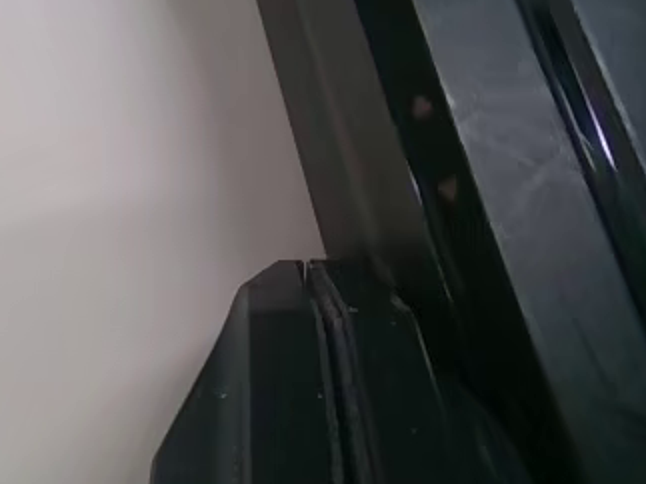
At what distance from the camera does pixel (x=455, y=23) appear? 8.3 centimeters
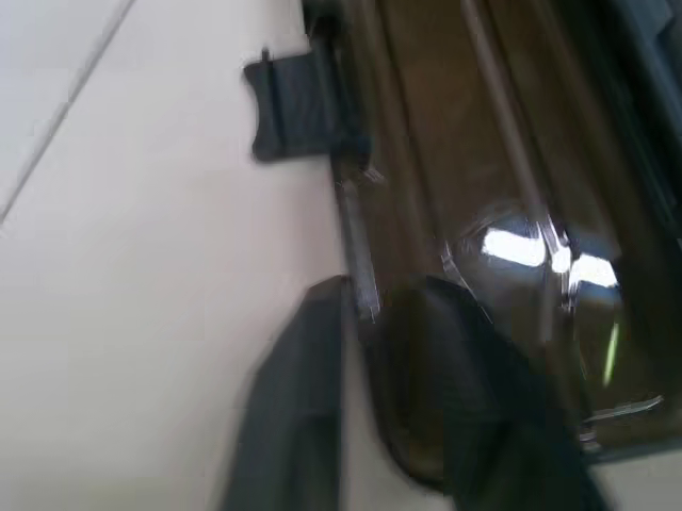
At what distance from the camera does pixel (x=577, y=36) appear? 11.5 centimeters
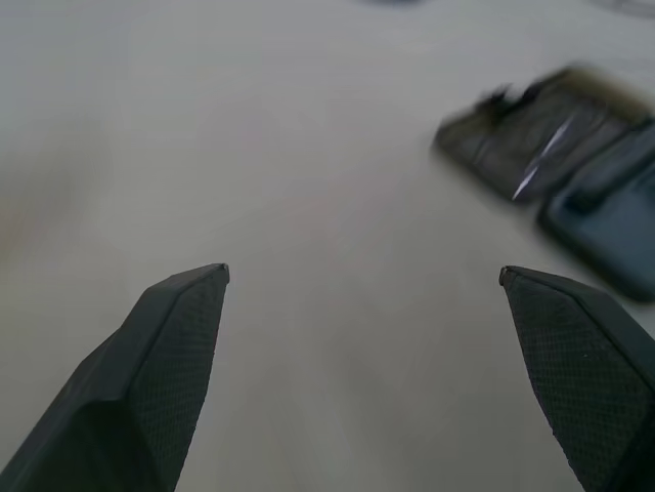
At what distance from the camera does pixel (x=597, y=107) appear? 29.0 centimeters
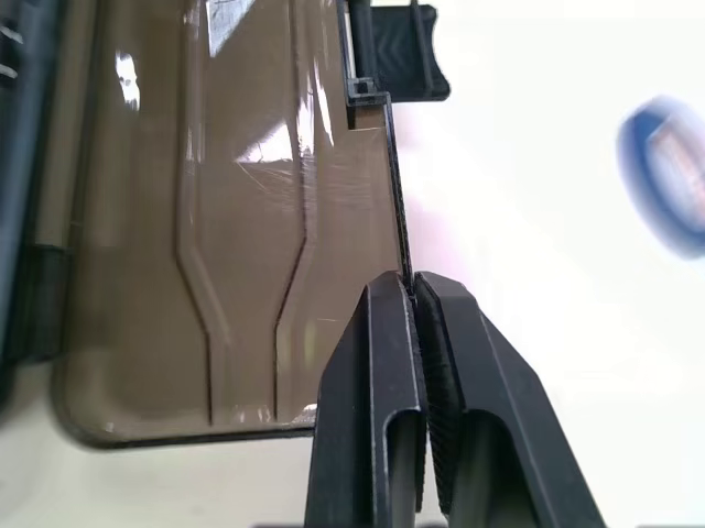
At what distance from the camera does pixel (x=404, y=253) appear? 11.9 centimeters
